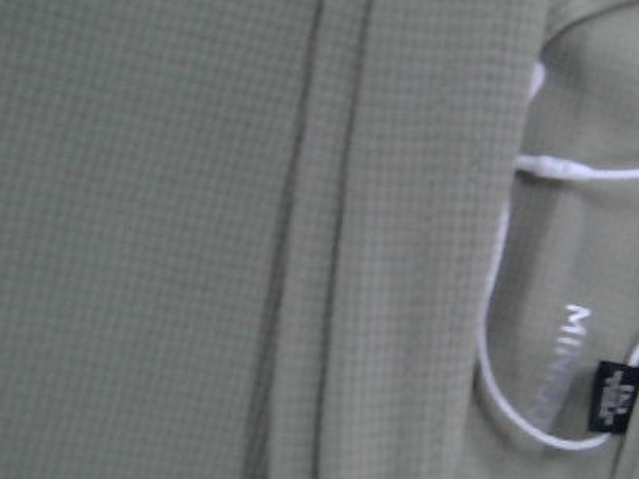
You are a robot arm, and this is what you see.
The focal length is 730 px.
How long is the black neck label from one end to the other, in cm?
1.4 cm

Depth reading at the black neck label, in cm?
15.0 cm

